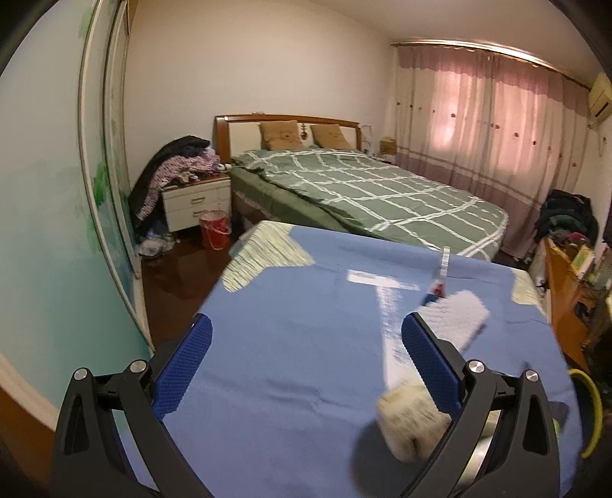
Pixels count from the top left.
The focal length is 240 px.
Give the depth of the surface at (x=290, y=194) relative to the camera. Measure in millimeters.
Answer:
Close to 1387 mm.
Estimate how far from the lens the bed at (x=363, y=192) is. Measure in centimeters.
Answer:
143.7 cm or so.
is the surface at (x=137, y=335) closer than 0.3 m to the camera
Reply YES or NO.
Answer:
NO
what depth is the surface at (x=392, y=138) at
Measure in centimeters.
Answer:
That's 313.8 cm.
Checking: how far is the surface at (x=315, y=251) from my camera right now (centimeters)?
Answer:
Its depth is about 40.6 cm.
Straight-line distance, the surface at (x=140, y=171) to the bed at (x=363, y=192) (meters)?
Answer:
I'd say 1.914 m.
